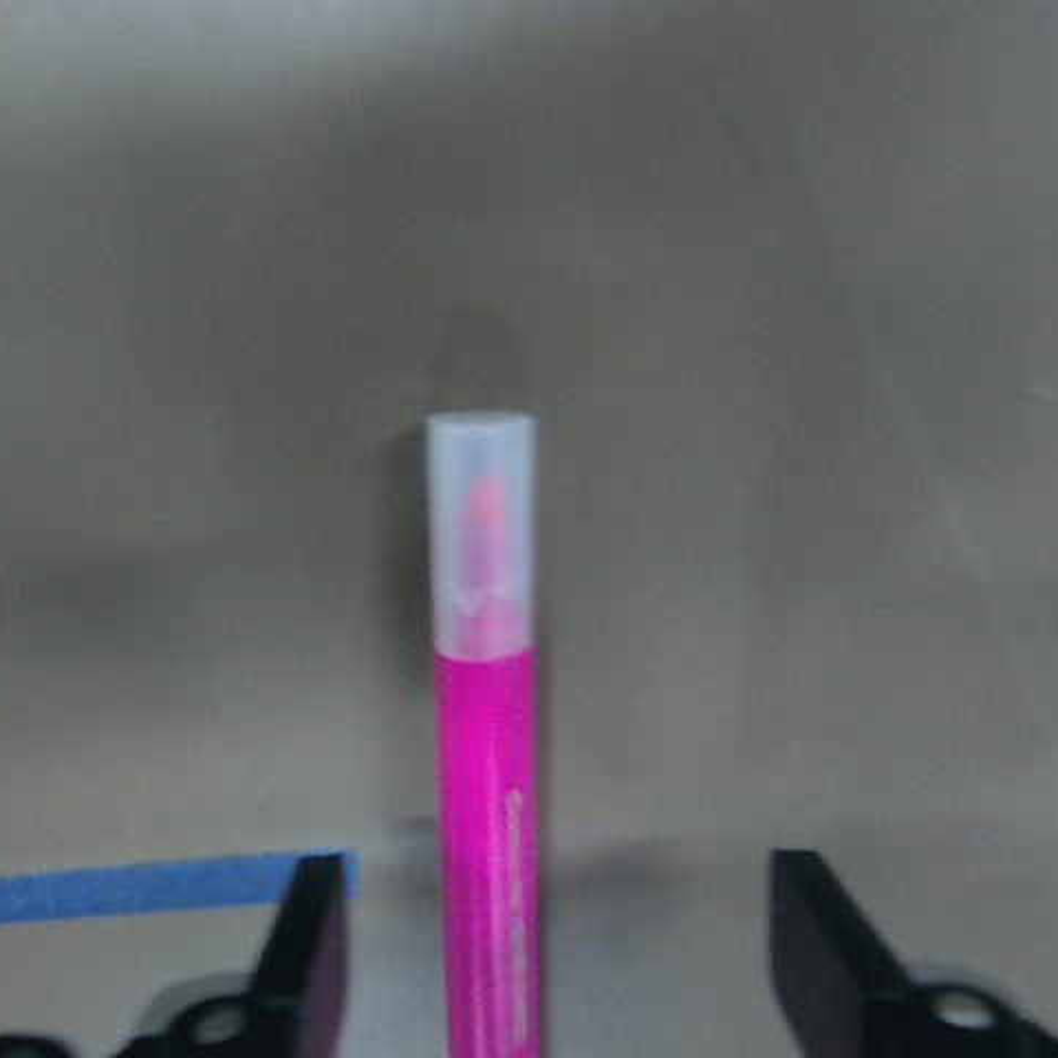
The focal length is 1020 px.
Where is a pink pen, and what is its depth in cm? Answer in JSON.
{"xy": [481, 450], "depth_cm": 15.1}
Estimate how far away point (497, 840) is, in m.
0.17
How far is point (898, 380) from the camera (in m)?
0.15
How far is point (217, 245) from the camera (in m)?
0.16
